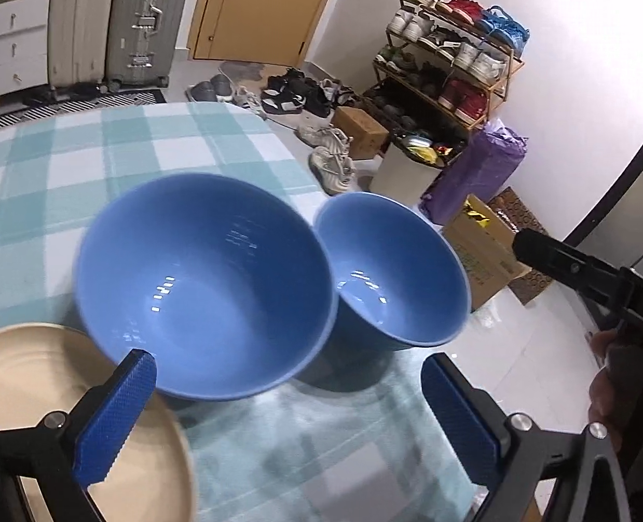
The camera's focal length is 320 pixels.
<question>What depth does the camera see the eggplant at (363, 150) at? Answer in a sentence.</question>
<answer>I can't answer that: there isn't an eggplant in the photo.</answer>
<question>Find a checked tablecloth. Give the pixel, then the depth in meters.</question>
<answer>(36, 184), 0.298 m</answer>
